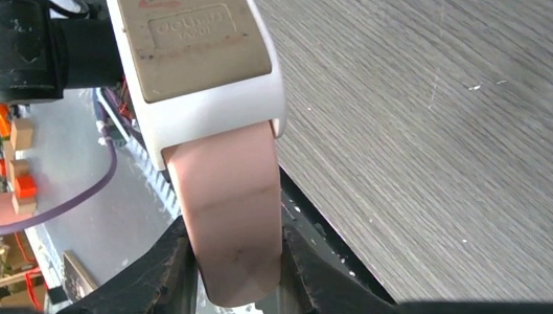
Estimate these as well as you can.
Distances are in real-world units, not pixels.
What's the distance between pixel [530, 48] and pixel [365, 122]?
0.086 m

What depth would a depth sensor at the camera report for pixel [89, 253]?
0.596 m

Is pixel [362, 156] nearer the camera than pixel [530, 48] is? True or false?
false

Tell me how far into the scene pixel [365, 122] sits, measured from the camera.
0.253 m

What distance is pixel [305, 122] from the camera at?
0.284 m

